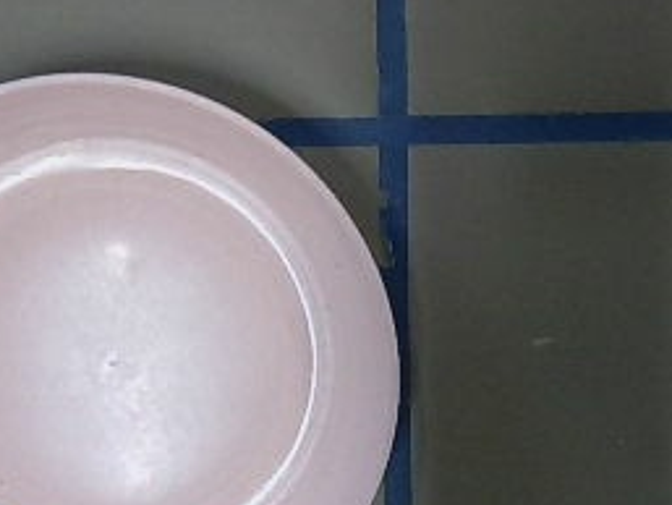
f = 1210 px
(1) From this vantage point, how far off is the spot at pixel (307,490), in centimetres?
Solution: 43.4 centimetres
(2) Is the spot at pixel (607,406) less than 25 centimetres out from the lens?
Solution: no
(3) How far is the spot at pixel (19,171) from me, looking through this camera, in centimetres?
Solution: 42.1 centimetres
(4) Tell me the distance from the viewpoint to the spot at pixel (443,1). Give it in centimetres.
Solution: 40.7 centimetres
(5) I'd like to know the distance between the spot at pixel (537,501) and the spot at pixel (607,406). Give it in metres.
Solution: 0.043 metres
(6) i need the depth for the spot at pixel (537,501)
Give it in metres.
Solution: 0.438 metres
